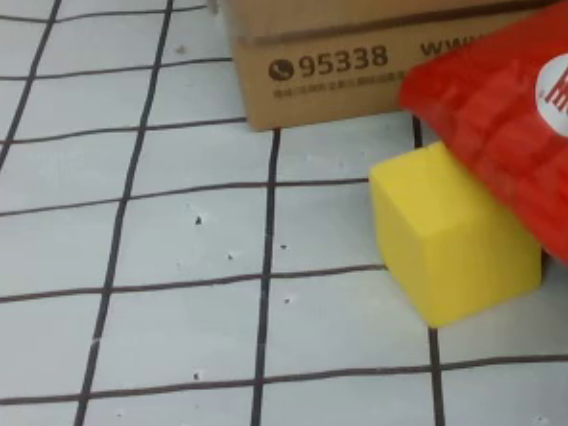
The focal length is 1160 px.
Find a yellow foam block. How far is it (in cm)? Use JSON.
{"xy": [451, 233], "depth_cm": 29.9}
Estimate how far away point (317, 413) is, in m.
0.304
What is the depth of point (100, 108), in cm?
42.0
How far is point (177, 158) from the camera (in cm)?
39.2
